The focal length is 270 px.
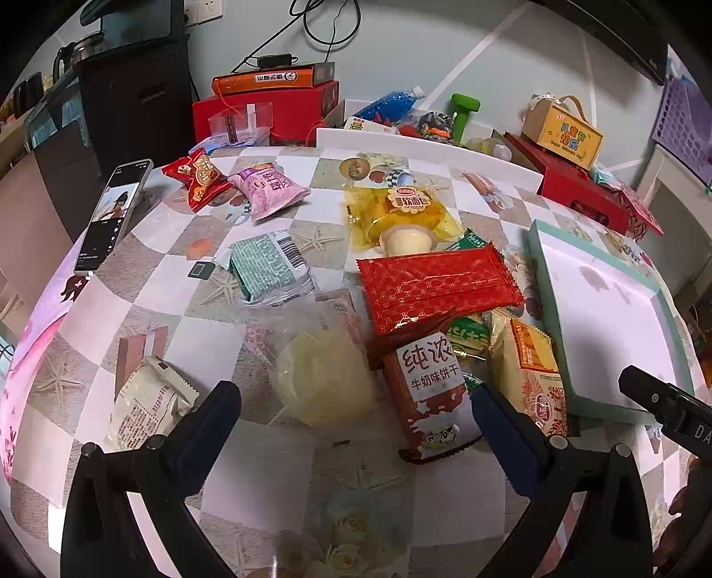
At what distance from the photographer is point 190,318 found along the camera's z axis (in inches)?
7.40

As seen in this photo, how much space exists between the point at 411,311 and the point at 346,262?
0.084 meters

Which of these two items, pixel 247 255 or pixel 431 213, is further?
pixel 431 213

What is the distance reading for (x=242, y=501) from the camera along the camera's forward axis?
118mm

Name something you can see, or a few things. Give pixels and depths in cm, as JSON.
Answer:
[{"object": "red packet", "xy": [438, 287], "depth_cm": 18.3}, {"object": "counter", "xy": [276, 467], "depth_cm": 13.4}, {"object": "white packet", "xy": [145, 407], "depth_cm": 12.5}, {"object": "yellow packet", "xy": [531, 378], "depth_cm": 13.8}, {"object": "tray", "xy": [544, 271], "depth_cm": 21.9}, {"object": "milk biscuit pack", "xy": [429, 391], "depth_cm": 13.6}]

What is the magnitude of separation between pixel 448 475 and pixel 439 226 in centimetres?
21.1

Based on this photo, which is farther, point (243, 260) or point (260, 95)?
point (260, 95)

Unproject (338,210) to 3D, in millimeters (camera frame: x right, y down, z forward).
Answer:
(-17, -102, 281)

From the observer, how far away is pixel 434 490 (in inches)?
5.15

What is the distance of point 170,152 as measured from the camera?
421mm

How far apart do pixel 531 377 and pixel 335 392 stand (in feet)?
0.385

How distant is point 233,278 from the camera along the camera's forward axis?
8.40 inches

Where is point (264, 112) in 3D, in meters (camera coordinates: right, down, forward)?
(-0.181, -0.389, 0.428)

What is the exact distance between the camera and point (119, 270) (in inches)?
7.37

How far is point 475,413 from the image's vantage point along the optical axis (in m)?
0.100

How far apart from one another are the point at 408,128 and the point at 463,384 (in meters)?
0.558

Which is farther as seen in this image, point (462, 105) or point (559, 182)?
point (462, 105)

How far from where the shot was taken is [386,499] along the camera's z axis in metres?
0.127
